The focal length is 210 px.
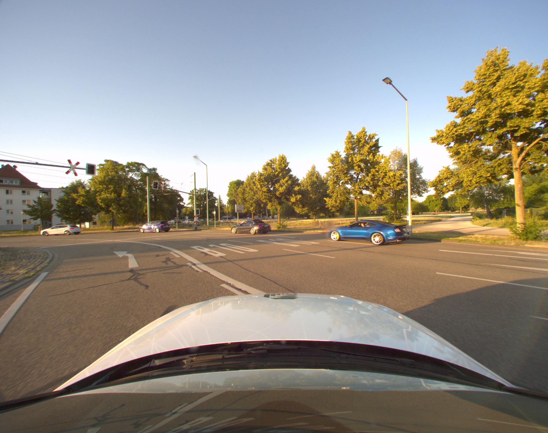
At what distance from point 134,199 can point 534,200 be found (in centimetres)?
7316

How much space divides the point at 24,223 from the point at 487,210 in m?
107

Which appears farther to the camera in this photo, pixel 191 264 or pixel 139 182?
pixel 139 182

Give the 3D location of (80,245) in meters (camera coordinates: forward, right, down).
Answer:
(12.96, -12.50, 1.87)

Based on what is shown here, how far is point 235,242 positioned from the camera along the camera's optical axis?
12.5 m

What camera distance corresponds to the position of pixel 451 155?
1364 centimetres

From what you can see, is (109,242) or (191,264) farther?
(109,242)

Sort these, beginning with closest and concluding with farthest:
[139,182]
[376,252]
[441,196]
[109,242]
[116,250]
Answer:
[376,252] → [116,250] → [441,196] → [109,242] → [139,182]

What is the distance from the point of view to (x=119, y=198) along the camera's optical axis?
107ft

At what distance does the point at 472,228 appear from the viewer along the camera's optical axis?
16.6m

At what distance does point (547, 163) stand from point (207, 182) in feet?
103

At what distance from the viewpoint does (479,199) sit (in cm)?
3250

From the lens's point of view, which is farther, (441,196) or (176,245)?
(441,196)

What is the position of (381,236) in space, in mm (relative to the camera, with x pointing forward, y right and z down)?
(10777, 5468, 1121)

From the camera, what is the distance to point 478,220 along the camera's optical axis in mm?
23772

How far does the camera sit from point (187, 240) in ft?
48.8

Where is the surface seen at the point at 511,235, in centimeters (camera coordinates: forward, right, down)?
(1113, 1271, 108)

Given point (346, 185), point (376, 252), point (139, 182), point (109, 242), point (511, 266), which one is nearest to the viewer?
point (511, 266)

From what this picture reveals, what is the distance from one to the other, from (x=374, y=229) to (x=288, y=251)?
5.36 meters

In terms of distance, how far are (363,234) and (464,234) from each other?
824cm

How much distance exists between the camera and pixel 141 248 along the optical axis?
35.7 ft

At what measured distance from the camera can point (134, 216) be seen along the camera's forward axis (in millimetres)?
52679

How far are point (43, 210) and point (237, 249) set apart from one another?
42.2 metres
